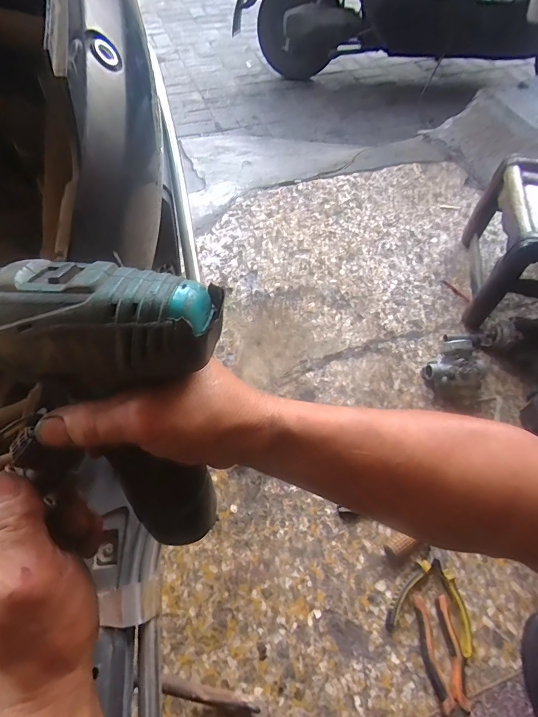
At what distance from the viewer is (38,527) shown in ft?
0.647

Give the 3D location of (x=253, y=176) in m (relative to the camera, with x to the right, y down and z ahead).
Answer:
(-0.050, -0.569, 1.213)

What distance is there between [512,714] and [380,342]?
0.622m

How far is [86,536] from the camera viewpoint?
232mm

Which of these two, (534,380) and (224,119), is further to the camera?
(224,119)

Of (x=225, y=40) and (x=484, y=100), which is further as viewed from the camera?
(x=225, y=40)

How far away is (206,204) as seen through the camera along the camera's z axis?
3.659 feet

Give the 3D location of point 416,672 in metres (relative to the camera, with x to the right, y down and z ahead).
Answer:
(0.207, 0.439, 0.543)

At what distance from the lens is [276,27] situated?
1695 millimetres

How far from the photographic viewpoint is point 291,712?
518 millimetres

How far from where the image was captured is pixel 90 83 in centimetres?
31.7

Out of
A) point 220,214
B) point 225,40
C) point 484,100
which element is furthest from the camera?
point 225,40

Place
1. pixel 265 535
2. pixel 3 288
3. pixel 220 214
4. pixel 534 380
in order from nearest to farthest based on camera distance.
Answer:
pixel 3 288 < pixel 265 535 < pixel 534 380 < pixel 220 214

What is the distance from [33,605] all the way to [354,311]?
0.827 m

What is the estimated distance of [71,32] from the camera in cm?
30.3

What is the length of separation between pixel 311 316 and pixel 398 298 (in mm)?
216

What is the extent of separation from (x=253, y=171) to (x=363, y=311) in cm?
64.7

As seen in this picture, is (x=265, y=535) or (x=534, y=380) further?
(x=534, y=380)

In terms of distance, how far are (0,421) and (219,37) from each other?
97.69 inches

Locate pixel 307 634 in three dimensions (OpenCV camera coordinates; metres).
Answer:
(0.056, 0.403, 0.567)

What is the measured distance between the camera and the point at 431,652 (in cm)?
55.3

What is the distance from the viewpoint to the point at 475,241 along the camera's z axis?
1.019 metres

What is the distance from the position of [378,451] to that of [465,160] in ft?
4.336
